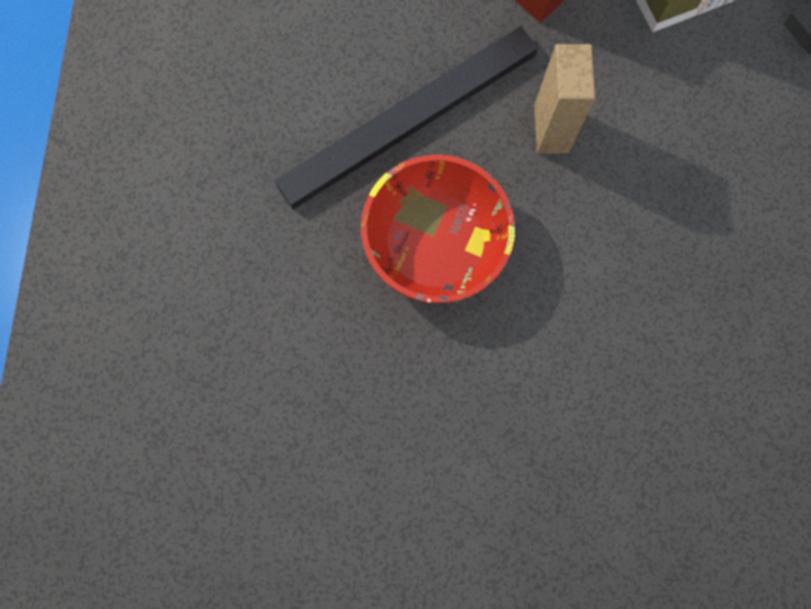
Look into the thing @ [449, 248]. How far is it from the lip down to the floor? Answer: 2.8 cm.
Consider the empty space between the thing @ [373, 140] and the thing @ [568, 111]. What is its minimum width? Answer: 2.9 cm.
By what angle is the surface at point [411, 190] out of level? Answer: 52 deg.
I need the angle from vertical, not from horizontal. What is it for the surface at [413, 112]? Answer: 90 deg.
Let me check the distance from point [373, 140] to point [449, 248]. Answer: 8.6 cm.
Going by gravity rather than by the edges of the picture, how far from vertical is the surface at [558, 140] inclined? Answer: 0 deg.
